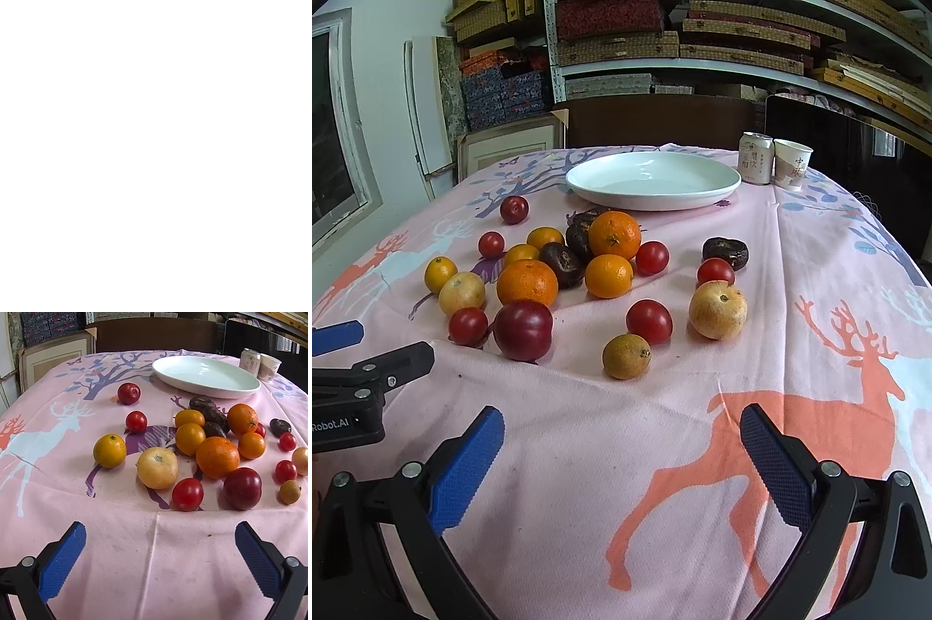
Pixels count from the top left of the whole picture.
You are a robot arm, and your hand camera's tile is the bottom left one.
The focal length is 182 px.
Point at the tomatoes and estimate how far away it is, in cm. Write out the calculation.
Pixel: (188, 494)
Edge pixels: (187, 478), (187, 511)
Size in the image = 511 - 478 = 33 px
True size ≈ 3.0 cm
Distance = focal length * true size / size in the image = 182 * 3.0 / 33 = 16.5 cm
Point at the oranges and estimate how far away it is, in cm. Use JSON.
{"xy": [217, 457], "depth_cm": 16.9}
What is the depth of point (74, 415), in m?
0.27
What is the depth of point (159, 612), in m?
0.11
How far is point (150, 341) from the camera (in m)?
0.98
